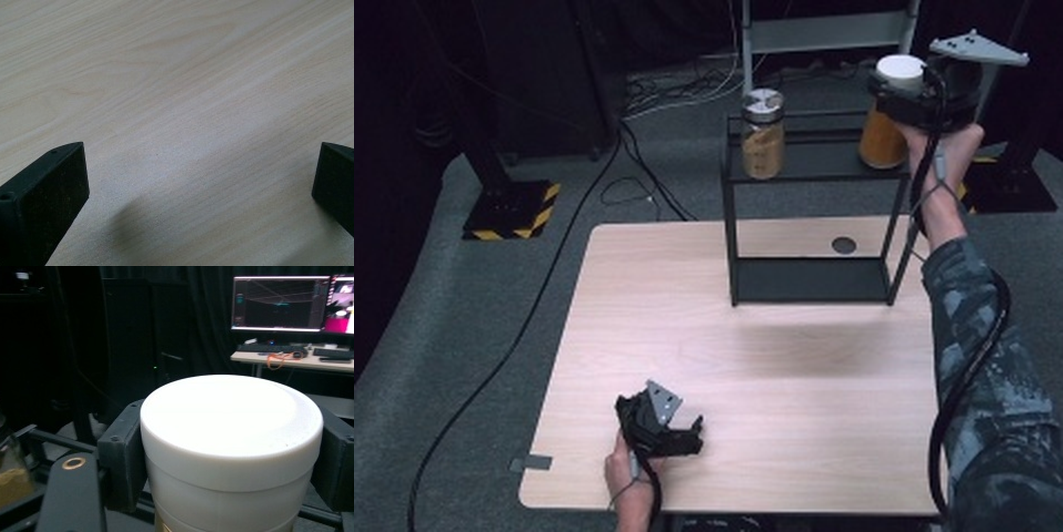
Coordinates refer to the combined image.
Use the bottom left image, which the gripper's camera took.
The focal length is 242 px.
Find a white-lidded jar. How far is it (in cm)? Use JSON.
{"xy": [231, 449], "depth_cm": 6.2}
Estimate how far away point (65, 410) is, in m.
1.63
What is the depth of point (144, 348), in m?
1.60
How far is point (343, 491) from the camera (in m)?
0.07
